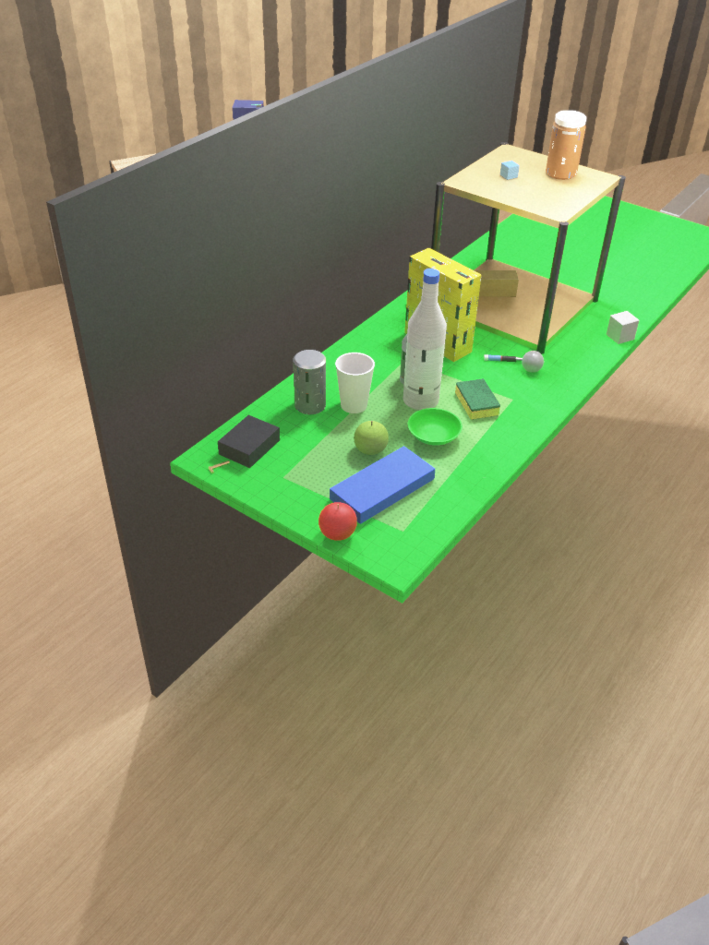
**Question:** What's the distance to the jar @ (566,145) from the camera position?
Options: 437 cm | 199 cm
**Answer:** 199 cm

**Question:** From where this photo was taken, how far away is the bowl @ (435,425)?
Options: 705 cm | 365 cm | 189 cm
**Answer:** 189 cm

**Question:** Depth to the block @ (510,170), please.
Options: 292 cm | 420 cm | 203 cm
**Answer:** 203 cm

